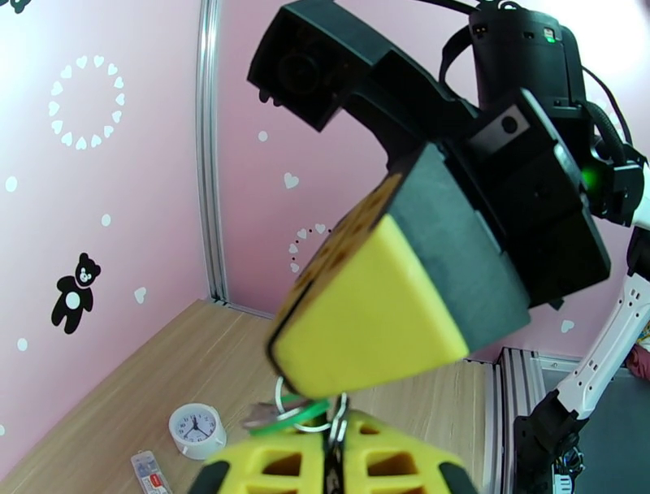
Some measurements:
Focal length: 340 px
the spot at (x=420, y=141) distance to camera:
122 mm
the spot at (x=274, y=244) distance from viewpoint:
795 mm
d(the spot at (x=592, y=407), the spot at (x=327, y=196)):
627 mm
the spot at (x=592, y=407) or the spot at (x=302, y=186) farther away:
The spot at (x=302, y=186)
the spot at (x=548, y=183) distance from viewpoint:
83 mm
